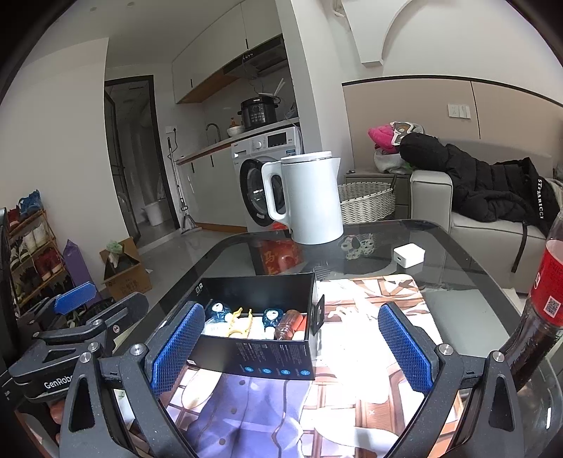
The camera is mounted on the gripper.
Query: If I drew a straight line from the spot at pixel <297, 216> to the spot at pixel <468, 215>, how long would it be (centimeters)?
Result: Roughly 77.3 centimeters
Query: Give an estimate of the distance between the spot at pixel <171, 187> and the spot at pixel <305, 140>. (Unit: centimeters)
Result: Roughly 183.1 centimeters
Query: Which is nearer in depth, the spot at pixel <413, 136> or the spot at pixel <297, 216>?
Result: The spot at pixel <297, 216>
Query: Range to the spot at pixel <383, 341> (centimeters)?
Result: Roughly 23.4 centimeters
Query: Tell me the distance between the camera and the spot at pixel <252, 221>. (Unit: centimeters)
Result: Roughly 167.7 centimeters
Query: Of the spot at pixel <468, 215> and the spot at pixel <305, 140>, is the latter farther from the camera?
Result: Yes
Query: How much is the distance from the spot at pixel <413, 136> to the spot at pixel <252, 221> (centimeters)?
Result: Roughly 129.0 centimeters
